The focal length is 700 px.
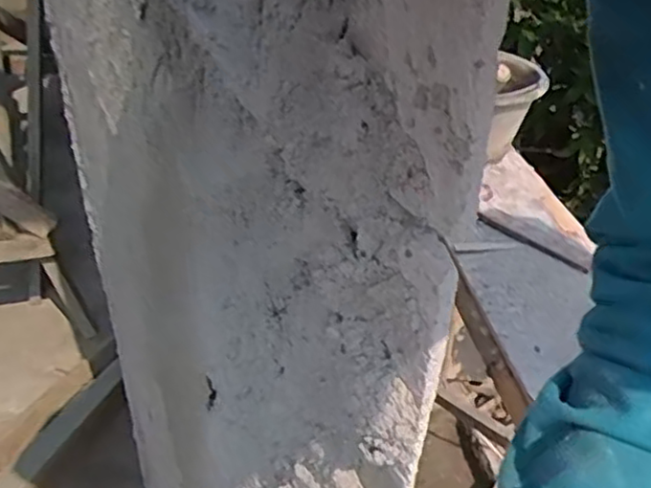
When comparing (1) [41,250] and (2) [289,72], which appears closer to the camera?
(2) [289,72]

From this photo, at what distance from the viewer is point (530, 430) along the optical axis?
28.9 centimetres

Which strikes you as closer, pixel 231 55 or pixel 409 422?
pixel 409 422

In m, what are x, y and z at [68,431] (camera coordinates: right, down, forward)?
(-0.421, 0.312, 1.215)

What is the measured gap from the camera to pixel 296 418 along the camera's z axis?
0.398 m

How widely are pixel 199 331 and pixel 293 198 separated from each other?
0.213 m

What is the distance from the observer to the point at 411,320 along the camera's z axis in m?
0.269

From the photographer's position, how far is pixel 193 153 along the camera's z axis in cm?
42.7

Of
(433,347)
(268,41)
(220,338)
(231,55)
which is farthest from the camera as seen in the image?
(220,338)

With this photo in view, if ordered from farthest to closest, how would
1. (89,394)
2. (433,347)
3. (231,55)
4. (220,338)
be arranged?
(89,394) > (220,338) > (231,55) > (433,347)

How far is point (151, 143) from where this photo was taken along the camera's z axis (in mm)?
475

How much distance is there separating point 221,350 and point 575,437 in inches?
11.10

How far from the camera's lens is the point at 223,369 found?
1.621ft

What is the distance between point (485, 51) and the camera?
20.0 cm

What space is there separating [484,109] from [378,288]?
9.6 centimetres

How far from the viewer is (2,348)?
176.7 cm

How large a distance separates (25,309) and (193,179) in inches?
63.26

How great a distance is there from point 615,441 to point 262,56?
0.710ft

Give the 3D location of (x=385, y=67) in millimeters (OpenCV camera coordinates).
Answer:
(22, -62, 246)

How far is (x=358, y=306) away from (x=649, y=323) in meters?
0.122

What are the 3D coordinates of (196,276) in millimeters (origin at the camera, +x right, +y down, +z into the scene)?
(-84, 22, 484)

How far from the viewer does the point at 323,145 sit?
11.13 inches

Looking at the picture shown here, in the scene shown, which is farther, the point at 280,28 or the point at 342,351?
the point at 342,351
